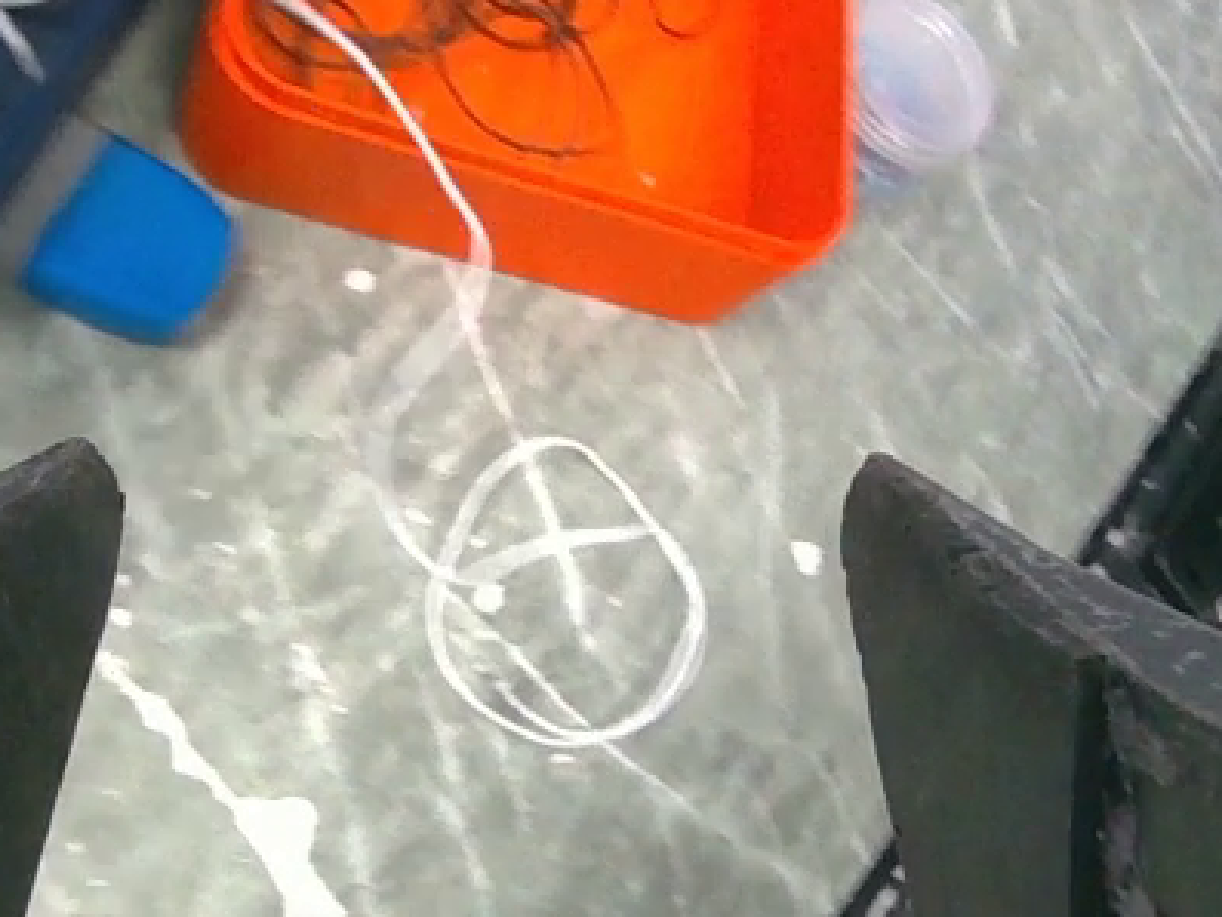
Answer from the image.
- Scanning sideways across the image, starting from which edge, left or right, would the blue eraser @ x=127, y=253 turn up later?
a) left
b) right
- b)
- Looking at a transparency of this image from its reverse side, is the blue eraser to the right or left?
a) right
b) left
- a)
